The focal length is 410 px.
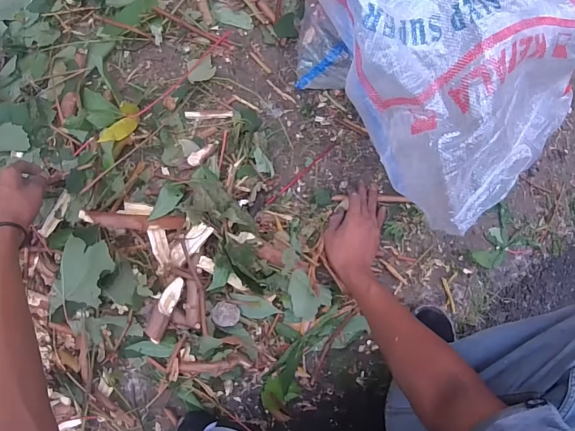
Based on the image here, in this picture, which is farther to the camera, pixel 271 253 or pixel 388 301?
pixel 271 253

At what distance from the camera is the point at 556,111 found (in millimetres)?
530

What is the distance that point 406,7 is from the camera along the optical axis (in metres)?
0.419

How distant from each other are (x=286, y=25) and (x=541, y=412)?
2.303 ft

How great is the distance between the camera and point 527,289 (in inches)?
27.79

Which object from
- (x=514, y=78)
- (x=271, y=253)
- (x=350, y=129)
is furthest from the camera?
(x=350, y=129)

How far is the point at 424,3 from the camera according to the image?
0.412 metres

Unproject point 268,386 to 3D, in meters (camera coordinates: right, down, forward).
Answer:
(-0.028, 0.273, 0.604)

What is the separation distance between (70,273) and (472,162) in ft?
1.814

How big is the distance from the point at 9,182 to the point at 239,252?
32.2 cm

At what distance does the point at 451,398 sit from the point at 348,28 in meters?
0.439

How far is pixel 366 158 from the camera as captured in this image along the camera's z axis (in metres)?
0.692

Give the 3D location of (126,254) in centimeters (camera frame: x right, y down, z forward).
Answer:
(-23.9, 6.1, 56.5)

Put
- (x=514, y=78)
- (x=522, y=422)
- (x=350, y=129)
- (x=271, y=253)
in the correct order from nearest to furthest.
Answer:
(x=522, y=422) < (x=514, y=78) < (x=271, y=253) < (x=350, y=129)

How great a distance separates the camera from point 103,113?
568mm

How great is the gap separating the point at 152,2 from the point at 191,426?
28.47 inches

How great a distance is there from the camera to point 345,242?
597mm

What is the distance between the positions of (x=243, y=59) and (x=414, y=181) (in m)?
0.373

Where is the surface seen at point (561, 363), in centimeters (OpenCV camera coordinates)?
(24.3, 13.5, 28.0)

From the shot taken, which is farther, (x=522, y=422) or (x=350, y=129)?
(x=350, y=129)

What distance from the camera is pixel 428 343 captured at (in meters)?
0.411

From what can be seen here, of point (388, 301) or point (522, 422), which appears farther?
point (388, 301)

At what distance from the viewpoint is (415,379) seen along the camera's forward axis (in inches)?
15.60
